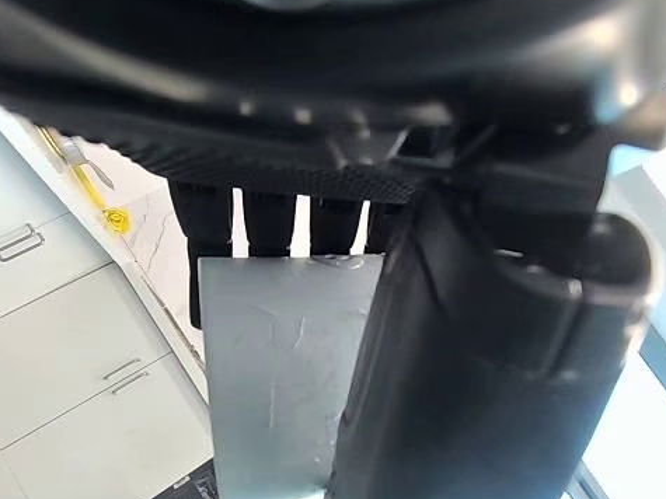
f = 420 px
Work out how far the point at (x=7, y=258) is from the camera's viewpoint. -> Approx. 1.288 m
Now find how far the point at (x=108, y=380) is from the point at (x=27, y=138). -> Approx. 0.923 m
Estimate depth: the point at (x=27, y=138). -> Approx. 0.964 m
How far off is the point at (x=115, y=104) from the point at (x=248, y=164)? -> Approx. 0.030 m
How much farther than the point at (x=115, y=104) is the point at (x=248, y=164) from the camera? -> Approx. 0.029 m
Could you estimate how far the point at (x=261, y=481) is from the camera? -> Approx. 0.104 m
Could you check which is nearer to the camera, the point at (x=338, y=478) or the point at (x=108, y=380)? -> The point at (x=338, y=478)
